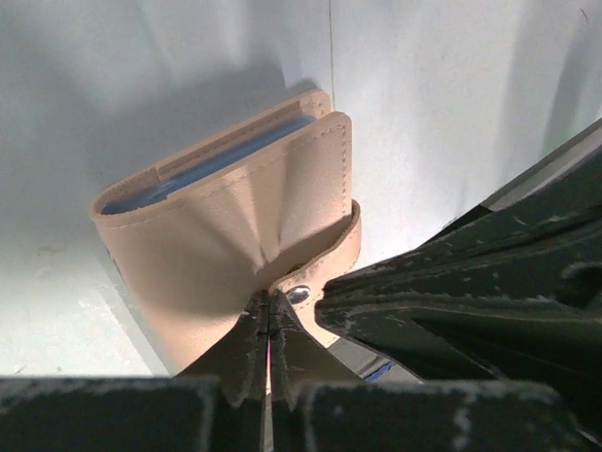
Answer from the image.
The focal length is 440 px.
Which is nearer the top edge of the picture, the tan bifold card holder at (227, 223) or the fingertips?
The tan bifold card holder at (227, 223) is nearer the top of the picture than the fingertips.
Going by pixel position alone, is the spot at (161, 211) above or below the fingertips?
The spot at (161, 211) appears above the fingertips in the camera image.
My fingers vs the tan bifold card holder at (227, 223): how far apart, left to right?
Something like 0.012 meters to the left.
